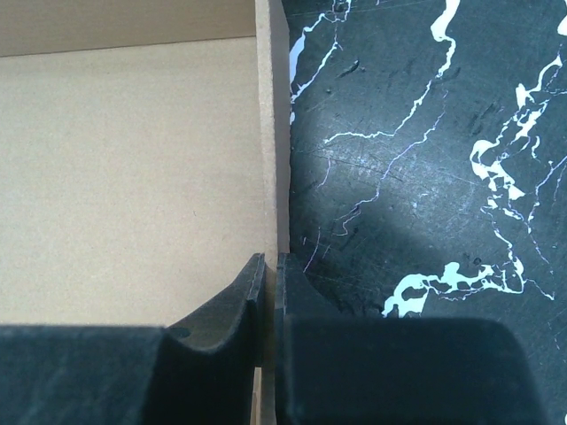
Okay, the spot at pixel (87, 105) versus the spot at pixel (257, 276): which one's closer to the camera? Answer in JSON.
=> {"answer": "spot at pixel (257, 276)"}
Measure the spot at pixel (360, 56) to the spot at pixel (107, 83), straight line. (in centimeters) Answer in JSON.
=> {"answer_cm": 13}
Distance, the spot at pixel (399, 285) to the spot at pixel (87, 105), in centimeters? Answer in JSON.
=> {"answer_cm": 18}
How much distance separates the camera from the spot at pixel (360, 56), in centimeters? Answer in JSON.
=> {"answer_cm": 18}
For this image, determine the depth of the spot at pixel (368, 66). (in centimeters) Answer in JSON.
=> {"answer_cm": 18}
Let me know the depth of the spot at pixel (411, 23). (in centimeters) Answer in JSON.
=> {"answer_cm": 18}
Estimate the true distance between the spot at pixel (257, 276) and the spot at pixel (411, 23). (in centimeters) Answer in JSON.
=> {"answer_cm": 14}
